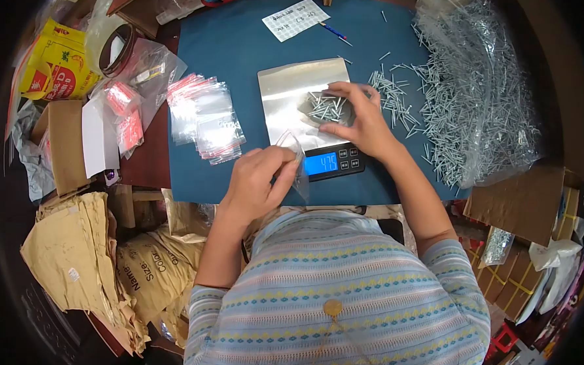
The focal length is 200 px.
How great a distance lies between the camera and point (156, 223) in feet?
2.900

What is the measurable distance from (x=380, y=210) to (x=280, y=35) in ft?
1.437

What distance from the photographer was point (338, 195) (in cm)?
38.8

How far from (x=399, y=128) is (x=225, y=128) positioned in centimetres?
34.1

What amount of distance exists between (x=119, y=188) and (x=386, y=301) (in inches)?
31.36

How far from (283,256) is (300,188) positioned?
0.341 ft

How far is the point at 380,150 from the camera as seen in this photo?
27.5cm

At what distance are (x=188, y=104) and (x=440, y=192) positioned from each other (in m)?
0.584

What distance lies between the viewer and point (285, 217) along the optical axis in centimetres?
39.3

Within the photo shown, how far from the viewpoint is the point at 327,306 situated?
0.177m

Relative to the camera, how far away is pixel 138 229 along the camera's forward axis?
0.748 meters

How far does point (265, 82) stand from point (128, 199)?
619mm

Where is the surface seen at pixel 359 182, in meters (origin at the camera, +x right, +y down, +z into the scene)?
(0.132, 0.001, 0.379)

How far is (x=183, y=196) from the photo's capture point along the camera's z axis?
0.612 metres

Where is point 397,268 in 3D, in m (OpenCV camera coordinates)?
(0.117, 0.098, 0.189)

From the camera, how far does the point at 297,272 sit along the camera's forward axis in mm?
206

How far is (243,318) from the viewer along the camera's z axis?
0.173 meters

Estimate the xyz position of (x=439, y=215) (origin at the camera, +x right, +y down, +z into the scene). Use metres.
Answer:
(0.251, 0.059, 0.273)

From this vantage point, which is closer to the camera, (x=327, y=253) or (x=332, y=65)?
(x=327, y=253)
